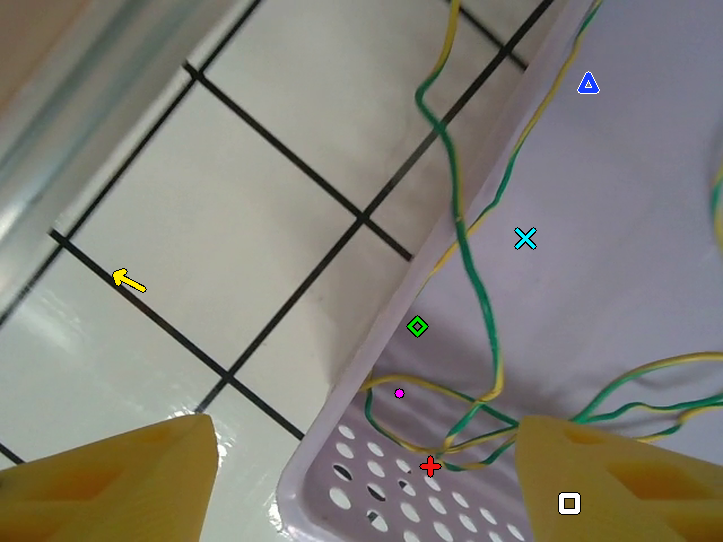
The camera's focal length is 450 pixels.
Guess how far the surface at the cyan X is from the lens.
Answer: From where the picture was taken, the surface at the cyan X is about 206 millimeters away.
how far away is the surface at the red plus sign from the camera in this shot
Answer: Seen from the camera, the surface at the red plus sign lies at a depth of 207 millimeters.
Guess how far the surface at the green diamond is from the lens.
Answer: Looking through the camera, the surface at the green diamond is about 209 millimeters away.
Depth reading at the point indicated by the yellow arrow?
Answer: The depth of the point indicated by the yellow arrow is 209 millimeters.
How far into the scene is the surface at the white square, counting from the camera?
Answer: By my estimate, the surface at the white square is 72 millimeters from the camera.
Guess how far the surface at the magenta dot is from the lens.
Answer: The surface at the magenta dot sits 212 millimeters from the camera.
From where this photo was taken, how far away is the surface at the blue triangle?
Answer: In camera coordinates, the surface at the blue triangle has a depth of 199 millimeters.
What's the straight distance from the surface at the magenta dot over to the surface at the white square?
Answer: In the real scene, the surface at the magenta dot and the surface at the white square are separated by 142 millimeters, point to point.
